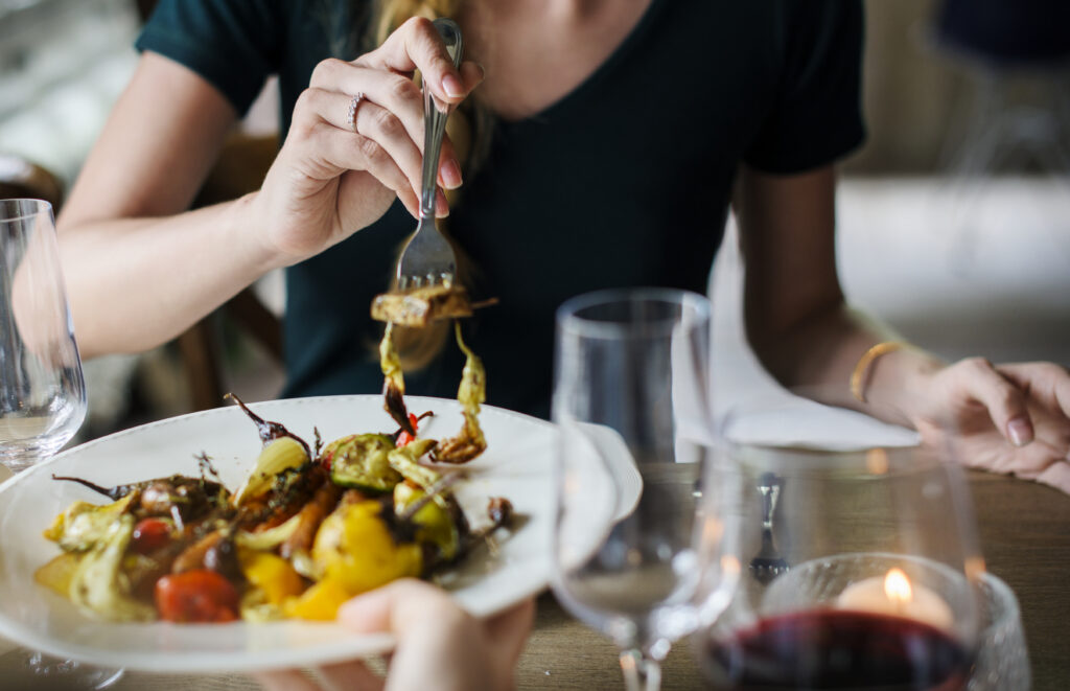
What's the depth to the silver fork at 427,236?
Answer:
Depth: 90.9 centimeters.
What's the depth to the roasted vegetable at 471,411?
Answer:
Depth: 89.6 centimeters.
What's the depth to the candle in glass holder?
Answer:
Depth: 70.9 centimeters.
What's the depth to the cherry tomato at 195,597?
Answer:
Depth: 74.6 centimeters.
